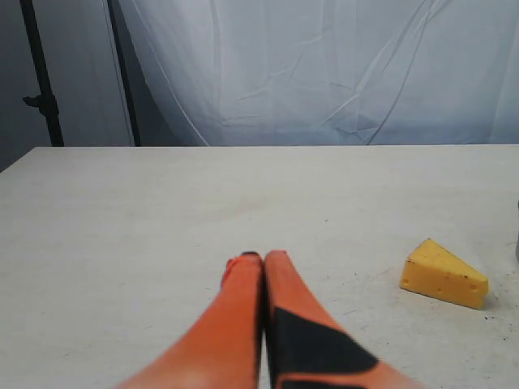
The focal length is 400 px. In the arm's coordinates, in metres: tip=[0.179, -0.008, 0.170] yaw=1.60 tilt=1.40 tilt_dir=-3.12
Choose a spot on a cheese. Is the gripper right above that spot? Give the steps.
Cheese: pixel (443, 275)
Spot straight below the gripper: below the picture
Gap right in the picture ≈ 0.166 m
Gap up in the picture ≈ 0.175 m
Picture right, in the arm's axes = (cos(yaw), sin(yaw)) = (cos(1.60), sin(1.60)) = (-0.029, 1.000)
Picture up, in the arm's axes = (-sin(yaw), cos(yaw)) = (-1.000, -0.029)
Move = gap right × picture right + gap up × picture up = 0.166 × (-0.029, 1.000) + 0.175 × (-1.000, -0.029) = (-0.180, 0.161) m
New position = tip + move = (0.179, -0.008) + (-0.180, 0.161) = (-0.001, 0.153) m
Distance to move = √((-0.180)² + 0.161²) = 0.241 m
Lined up (within 0.02 m)? 0.241 ≥ 0.02, so no
